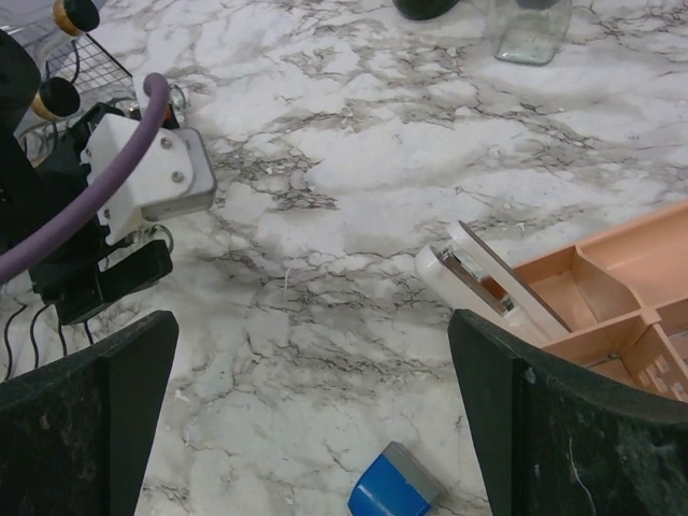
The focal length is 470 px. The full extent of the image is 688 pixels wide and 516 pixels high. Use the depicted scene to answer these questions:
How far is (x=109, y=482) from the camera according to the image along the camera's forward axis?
101 mm

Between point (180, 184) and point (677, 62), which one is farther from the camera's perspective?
point (677, 62)

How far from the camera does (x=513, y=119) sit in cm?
38.8

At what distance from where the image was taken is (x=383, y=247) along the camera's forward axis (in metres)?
0.381

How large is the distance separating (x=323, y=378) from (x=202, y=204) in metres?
0.168

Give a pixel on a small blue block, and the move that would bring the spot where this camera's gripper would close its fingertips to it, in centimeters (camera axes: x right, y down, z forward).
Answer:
(393, 489), offset (4.0, 12.3, 13.8)

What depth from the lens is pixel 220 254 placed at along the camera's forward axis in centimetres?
43.7

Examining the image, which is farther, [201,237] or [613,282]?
[201,237]

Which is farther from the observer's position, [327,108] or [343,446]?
[327,108]

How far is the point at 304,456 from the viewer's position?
33.6 cm

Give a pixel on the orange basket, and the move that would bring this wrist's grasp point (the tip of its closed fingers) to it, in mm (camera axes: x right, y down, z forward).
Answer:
(669, 230), offset (204, -36, 133)

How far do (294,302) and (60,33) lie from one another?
0.306 m

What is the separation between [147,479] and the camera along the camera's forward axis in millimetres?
370

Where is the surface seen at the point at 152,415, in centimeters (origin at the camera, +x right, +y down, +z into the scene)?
(-5.3, 4.3, 12.5)

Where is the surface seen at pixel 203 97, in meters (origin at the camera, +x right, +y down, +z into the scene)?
(-0.164, -0.188, 0.540)

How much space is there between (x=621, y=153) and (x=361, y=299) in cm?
22.0

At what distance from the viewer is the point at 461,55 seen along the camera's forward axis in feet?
1.422

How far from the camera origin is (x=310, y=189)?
1.414 ft

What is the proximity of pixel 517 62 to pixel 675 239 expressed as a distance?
0.209 meters
